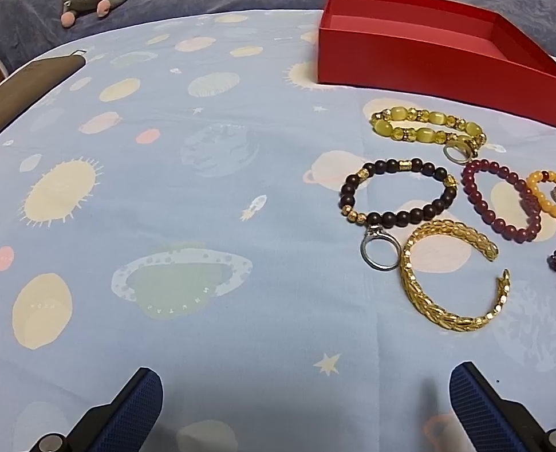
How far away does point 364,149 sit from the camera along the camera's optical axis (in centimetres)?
21.9

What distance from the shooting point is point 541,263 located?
15.6 cm

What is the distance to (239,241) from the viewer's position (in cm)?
17.7

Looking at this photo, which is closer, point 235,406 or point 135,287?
point 235,406

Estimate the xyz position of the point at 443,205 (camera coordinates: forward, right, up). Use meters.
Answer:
(0.177, 0.089, 0.012)

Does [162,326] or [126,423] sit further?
[162,326]

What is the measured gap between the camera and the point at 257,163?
21.4cm

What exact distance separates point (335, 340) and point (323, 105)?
18.2cm

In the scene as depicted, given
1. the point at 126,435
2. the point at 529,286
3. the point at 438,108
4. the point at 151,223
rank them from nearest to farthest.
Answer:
the point at 126,435
the point at 529,286
the point at 151,223
the point at 438,108

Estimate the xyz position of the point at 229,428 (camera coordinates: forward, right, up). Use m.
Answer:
(0.117, -0.020, -0.076)

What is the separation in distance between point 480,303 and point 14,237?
28.1 cm

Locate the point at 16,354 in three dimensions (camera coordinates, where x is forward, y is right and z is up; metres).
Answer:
(0.140, -0.141, -0.063)

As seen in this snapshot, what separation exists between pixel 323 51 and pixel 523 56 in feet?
0.878

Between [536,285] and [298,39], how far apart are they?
34.3 cm

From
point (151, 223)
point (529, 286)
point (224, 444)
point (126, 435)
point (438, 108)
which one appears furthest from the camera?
point (438, 108)

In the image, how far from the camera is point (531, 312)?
5.40 inches

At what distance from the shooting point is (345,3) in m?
0.409

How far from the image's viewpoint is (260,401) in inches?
4.86

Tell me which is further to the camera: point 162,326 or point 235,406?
point 162,326

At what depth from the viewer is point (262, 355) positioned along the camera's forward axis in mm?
136

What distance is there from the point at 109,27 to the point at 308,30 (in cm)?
78.6

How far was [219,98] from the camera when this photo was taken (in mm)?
274

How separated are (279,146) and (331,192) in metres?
0.053
